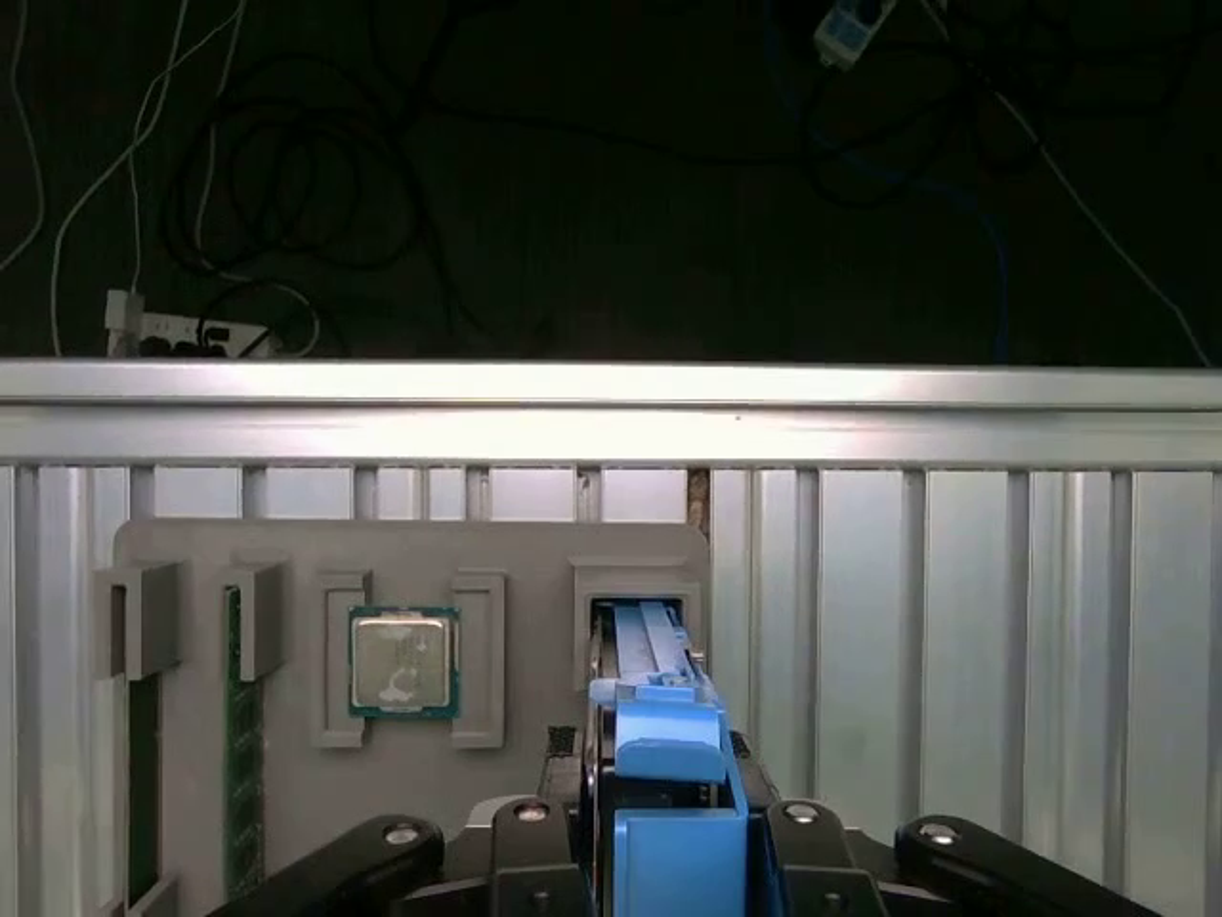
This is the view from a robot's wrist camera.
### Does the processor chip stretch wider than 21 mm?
Yes

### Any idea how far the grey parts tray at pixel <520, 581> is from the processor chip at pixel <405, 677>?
49 mm

